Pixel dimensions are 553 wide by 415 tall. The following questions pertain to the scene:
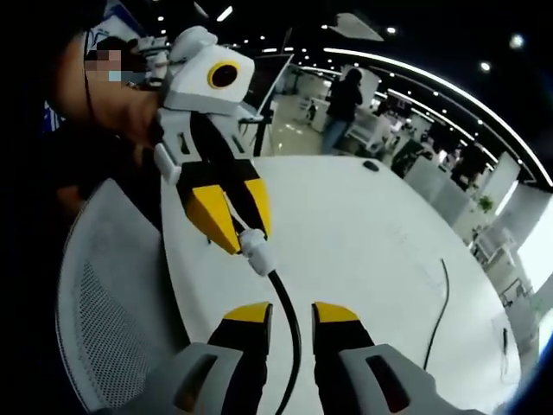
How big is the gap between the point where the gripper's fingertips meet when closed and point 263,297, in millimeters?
177

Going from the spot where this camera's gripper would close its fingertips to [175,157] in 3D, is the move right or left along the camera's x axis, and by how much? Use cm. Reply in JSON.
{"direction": "left", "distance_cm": 7.8}

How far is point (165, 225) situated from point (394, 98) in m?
3.57

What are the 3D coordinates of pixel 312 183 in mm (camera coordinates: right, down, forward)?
(92, -102, 595)

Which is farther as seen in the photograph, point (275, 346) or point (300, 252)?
point (300, 252)

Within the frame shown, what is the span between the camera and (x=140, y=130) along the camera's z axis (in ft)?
0.39

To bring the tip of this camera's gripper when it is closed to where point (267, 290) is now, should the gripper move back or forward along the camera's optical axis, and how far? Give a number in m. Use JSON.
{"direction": "forward", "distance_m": 0.167}

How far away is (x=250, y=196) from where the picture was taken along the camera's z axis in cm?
14.1

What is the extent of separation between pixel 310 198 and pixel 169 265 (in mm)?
403

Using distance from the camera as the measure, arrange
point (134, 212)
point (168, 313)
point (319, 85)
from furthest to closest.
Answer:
point (319, 85), point (134, 212), point (168, 313)

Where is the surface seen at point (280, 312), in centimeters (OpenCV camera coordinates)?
(-0.7, 15.9, 26.8)

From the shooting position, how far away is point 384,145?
2.70 metres

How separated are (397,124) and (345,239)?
3330 millimetres

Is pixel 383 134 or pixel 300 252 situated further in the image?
pixel 383 134

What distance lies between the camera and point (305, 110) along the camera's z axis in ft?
12.40

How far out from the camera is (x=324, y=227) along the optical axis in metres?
0.45

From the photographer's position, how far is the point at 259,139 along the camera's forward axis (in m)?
0.74

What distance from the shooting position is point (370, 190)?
691 mm

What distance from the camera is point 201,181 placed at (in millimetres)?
112

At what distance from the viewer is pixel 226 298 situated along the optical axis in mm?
262

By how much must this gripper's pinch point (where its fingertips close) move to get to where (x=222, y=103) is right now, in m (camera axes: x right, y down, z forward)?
(-0.059, -0.161, 0.009)

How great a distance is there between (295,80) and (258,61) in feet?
17.51

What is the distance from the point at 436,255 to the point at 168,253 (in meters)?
0.82

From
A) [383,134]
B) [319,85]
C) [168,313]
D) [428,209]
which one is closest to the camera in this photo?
[168,313]

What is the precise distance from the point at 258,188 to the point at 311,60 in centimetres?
642.3

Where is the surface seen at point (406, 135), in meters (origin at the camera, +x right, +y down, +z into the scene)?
(3.559, -2.311, 4.094)

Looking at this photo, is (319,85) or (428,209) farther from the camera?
(319,85)
